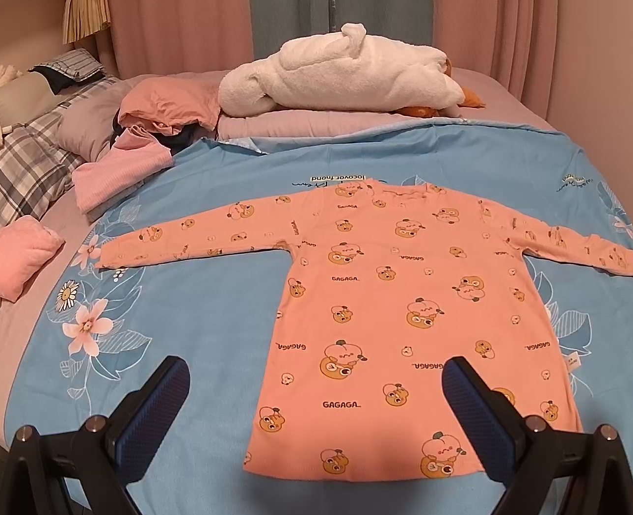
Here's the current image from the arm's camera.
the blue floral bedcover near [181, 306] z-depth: 14.2 in
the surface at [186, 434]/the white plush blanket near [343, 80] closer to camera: The surface at [186, 434]
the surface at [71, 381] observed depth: 10.6 in
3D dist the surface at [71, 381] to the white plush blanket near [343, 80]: 28.4 in
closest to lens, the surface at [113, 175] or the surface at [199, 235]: The surface at [199, 235]
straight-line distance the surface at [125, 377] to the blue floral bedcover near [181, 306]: 4.7 in
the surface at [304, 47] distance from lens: 21.7 in
